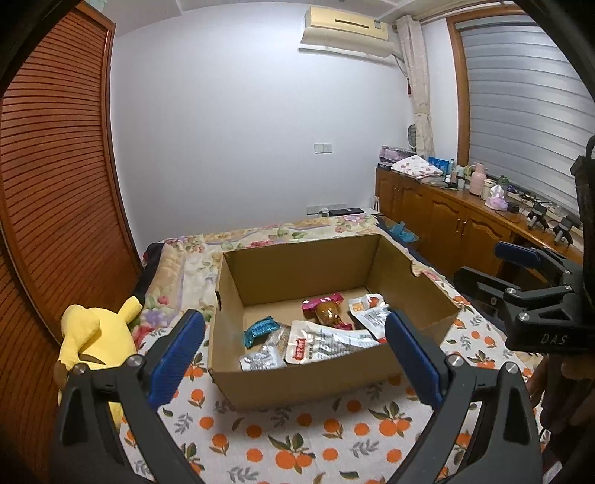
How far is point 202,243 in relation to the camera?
1228 mm

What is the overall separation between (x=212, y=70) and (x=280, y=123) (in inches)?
31.37

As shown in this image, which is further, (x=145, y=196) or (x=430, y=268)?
(x=145, y=196)

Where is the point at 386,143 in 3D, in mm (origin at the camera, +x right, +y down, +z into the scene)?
(938, -1077, 2064)

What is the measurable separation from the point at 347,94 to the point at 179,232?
206.4 cm

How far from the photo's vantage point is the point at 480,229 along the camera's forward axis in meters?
1.08

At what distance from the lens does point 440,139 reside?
1.63 metres

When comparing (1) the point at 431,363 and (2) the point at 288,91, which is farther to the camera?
(2) the point at 288,91

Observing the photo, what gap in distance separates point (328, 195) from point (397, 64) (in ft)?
5.59

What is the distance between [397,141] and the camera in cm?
207.1

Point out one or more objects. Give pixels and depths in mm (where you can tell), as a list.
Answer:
- wooden cabinet (445,219): 1381 mm
- slatted wooden wardrobe (49,167)
- yellow plush toy (97,334)
- open cardboard box (260,275): 414 mm
- teal packet (260,330): 355 mm

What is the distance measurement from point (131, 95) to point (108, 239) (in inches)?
59.68

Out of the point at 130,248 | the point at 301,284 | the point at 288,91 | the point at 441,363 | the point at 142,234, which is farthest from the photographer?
the point at 142,234

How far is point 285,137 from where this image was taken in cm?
185.5

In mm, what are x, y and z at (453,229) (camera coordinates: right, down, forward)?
(1095, -121, 1324)

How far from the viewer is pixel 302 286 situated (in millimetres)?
443

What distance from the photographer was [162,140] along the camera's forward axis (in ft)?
5.15

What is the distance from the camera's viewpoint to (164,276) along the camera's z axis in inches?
32.48
